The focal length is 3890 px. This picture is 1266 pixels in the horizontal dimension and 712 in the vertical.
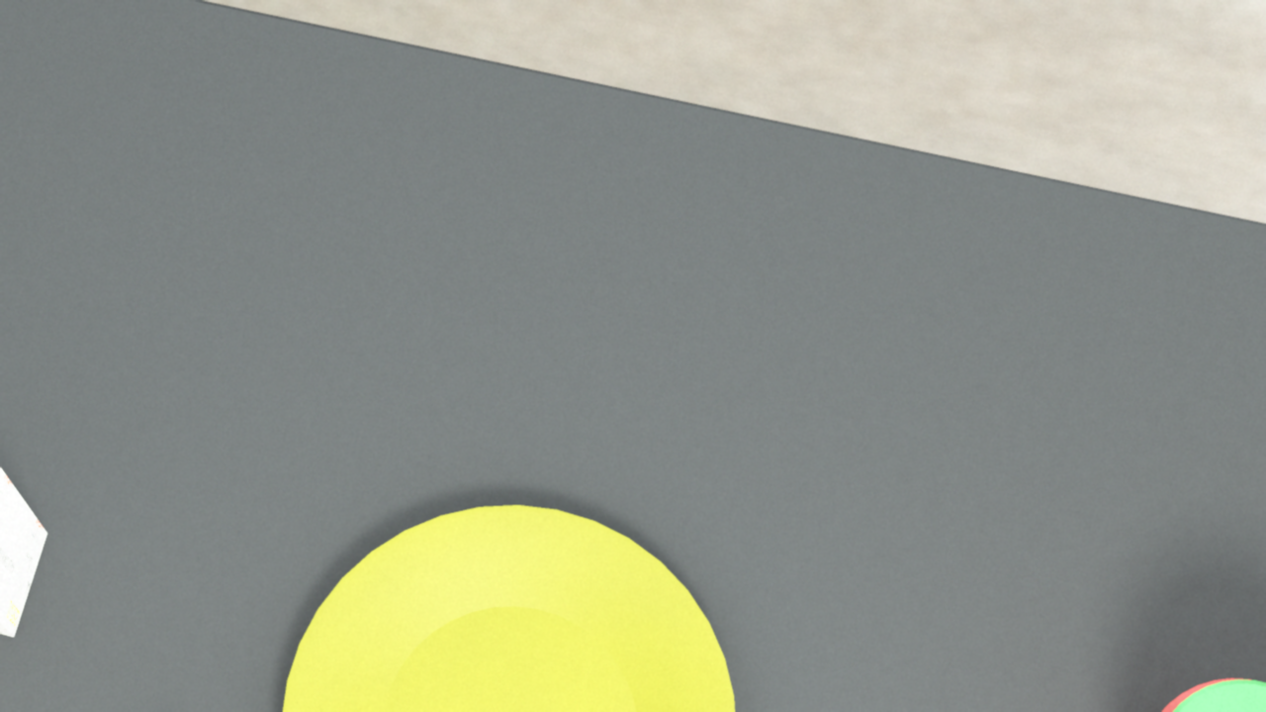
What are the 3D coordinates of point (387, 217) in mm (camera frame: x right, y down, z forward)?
(-114, -64, 1804)

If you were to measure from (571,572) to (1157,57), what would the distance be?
2.189ft

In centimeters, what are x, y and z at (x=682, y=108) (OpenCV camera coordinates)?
(2.3, -11.6, 181.8)

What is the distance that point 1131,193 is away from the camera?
99.24 inches

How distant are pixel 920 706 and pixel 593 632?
0.494ft

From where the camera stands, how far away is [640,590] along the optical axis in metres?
1.747

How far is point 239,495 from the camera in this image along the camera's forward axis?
1.772 m

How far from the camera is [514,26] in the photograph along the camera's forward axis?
2.464 metres

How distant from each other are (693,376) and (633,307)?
43 mm

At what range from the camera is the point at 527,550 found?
1.753 m

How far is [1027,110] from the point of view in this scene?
2.405m

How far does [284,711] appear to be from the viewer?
172.9 centimetres

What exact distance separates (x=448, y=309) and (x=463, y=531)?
4.32 inches

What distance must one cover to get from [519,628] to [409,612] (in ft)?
0.164

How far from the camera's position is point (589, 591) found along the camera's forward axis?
175.2 centimetres

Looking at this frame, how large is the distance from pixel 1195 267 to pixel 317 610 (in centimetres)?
43.4

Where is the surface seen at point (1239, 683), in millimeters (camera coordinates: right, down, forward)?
(252, 136, 1615)

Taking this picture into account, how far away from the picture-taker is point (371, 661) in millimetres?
1745
